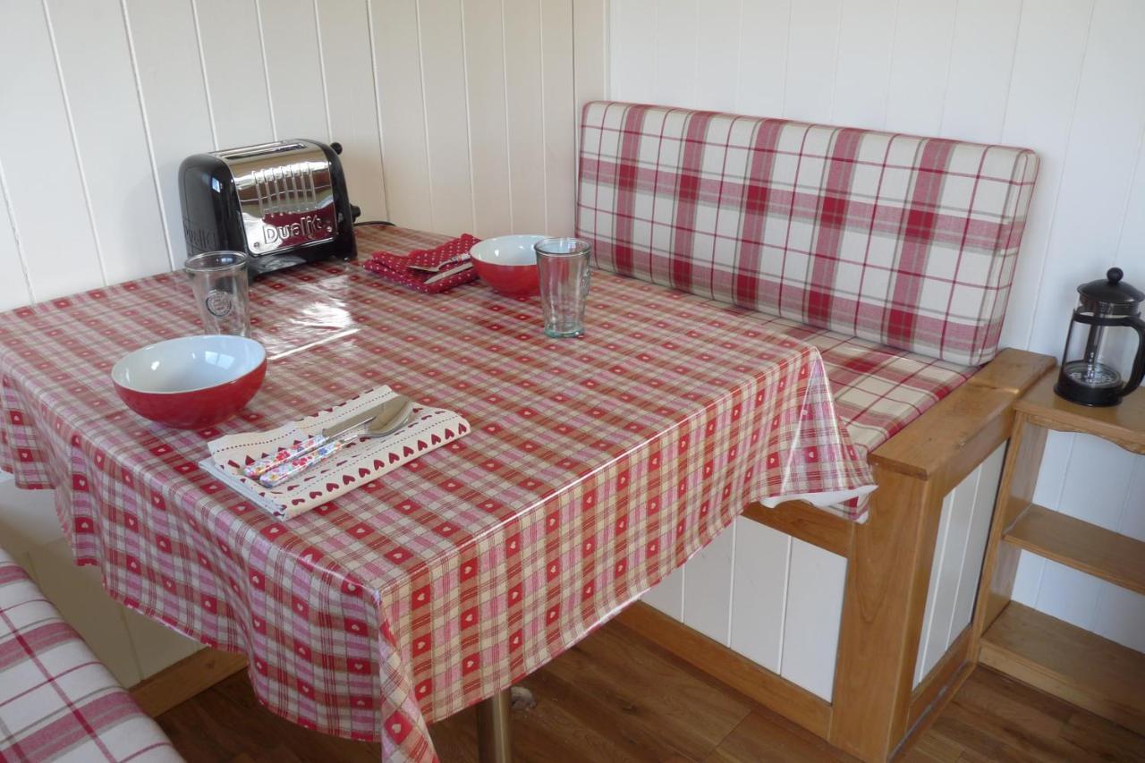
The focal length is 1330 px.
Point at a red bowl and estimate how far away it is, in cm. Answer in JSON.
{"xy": [191, 379], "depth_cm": 156.2}
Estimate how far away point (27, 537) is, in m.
1.91
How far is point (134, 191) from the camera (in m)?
1.95
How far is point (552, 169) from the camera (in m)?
2.63
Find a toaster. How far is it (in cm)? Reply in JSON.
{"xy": [268, 204], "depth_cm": 192.2}
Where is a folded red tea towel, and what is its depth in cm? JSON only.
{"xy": [428, 266], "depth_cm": 189.9}
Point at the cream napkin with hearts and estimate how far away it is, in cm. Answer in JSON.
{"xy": [335, 466], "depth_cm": 138.7}
